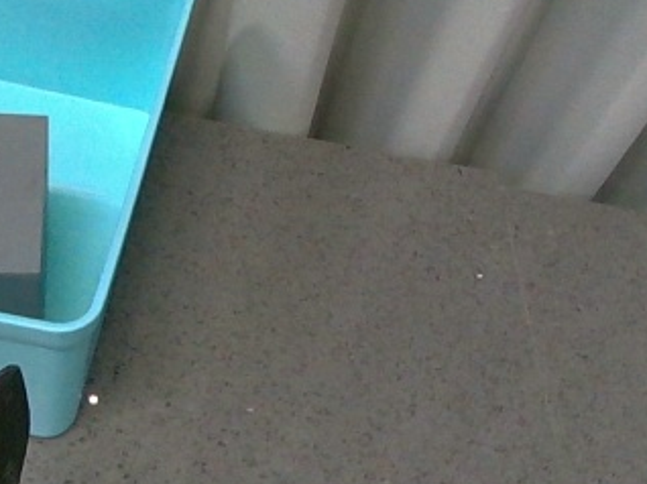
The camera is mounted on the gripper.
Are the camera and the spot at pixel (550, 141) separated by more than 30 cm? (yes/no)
Yes.
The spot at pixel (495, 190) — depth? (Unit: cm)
53.9 cm.
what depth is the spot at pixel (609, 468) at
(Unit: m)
0.415 m.
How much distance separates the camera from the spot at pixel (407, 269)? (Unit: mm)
470 mm.
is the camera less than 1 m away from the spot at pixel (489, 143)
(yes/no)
Yes.
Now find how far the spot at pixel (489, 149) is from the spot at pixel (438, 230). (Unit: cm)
11.8 cm.
